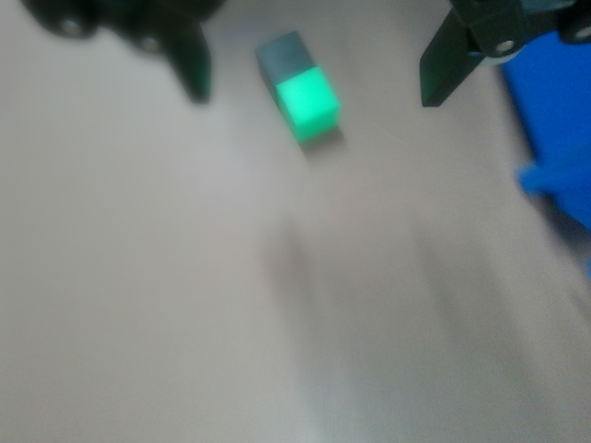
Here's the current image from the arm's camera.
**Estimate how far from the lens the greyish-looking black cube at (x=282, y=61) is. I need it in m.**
The greyish-looking black cube at (x=282, y=61) sits 0.279 m from the camera.

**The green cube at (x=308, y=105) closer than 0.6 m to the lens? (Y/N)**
Y.

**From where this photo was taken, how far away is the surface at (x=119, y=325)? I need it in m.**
The surface at (x=119, y=325) sits 0.266 m from the camera.

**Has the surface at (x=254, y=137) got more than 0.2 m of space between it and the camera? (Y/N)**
Y.

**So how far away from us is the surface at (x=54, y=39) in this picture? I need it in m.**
The surface at (x=54, y=39) has a depth from the camera of 0.306 m.

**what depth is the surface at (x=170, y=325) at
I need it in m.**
The camera sees the surface at (x=170, y=325) at a depth of 0.266 m.

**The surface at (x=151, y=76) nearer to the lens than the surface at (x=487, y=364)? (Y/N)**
N.

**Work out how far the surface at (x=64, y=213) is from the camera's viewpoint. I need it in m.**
Looking through the camera, the surface at (x=64, y=213) is about 0.282 m away.

